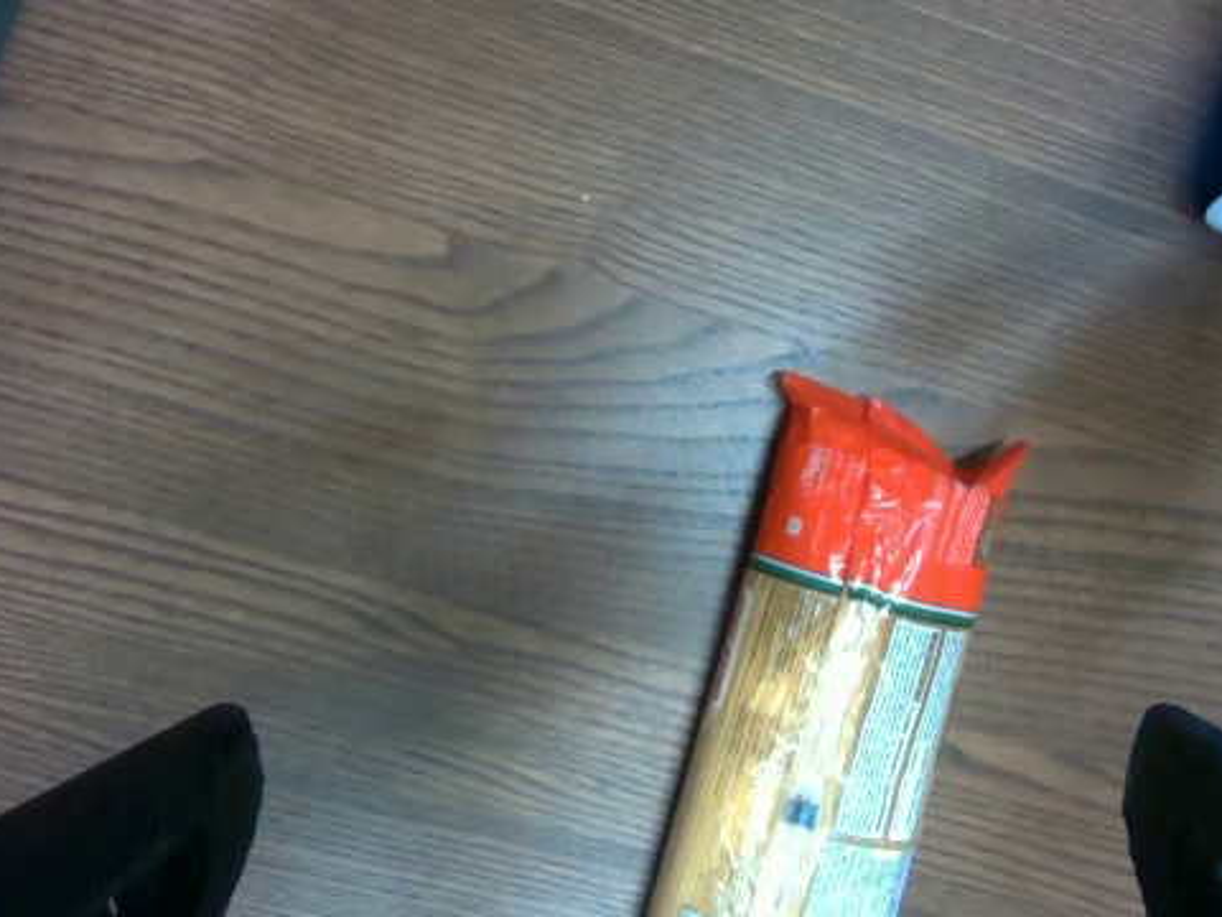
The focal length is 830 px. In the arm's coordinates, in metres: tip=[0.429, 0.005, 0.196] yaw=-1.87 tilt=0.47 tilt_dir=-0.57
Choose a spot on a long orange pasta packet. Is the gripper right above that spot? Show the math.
Long orange pasta packet: pixel (861, 589)
Spot straight below the gripper: (598, 553)
Gap right in the image ≈ 0.085 m
Gap up in the image ≈ -0.008 m
Image right, in the arm's axes = (cos(yaw), sin(yaw)) = (cos(-1.87), sin(-1.87)) = (-0.295, -0.956)
Image up, in the arm's axes = (-sin(yaw), cos(yaw)) = (0.956, -0.295)
Move = gap right × image right + gap up × image up = 0.085 × (-0.295, -0.956) + (-0.008) × (0.956, -0.295) = (-0.033, -0.079) m
Goal = tip + move = (0.429, 0.005) + (-0.033, -0.079) = (0.396, -0.074) m
Length of the move = √((-0.033)² + (-0.079)²) = 0.086 m
Lined up (within 0.02 m)? 0.086 ≥ 0.02, so no
